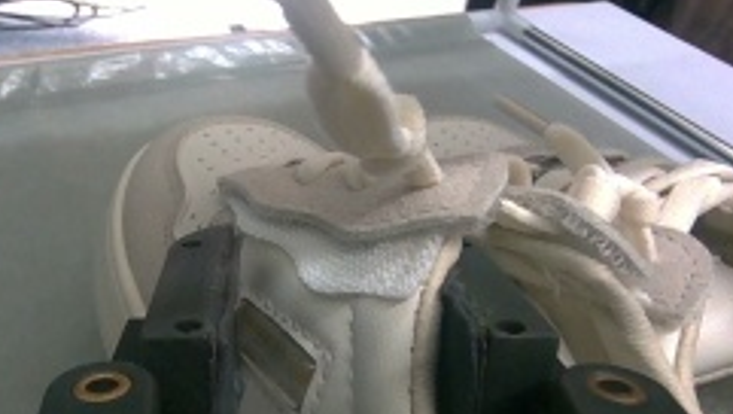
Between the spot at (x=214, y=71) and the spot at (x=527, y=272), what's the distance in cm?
23.2
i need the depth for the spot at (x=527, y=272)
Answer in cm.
11.0
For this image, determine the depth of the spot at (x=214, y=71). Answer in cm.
30.8
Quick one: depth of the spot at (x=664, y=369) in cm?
9.6
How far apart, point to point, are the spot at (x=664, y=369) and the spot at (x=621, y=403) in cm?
3.0
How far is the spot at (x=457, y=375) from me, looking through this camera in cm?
8.3
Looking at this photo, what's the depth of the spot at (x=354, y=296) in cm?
9.3
